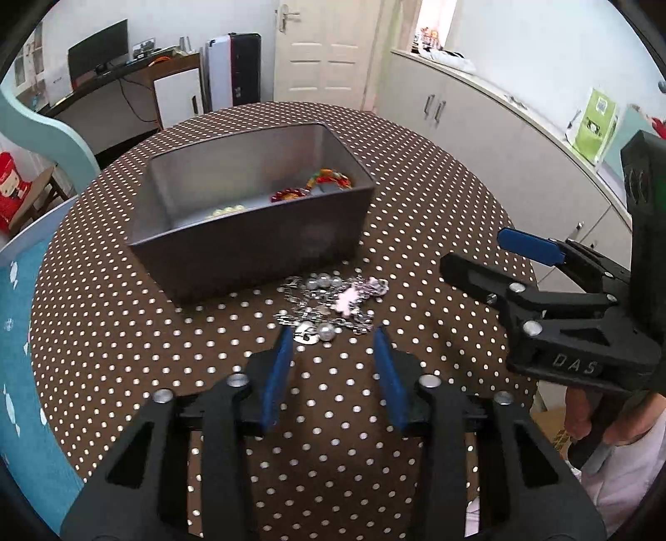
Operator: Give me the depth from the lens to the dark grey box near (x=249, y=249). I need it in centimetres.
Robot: 13.8 centimetres
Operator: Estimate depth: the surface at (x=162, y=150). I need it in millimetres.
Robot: 264 millimetres
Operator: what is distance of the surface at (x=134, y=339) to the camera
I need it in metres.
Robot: 0.131 metres
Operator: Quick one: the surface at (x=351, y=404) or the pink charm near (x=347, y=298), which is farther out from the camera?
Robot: the pink charm near (x=347, y=298)
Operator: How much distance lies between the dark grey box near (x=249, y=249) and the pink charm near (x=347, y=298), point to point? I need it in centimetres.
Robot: 6.8 centimetres
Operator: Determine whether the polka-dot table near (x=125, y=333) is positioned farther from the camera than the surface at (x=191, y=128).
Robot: no
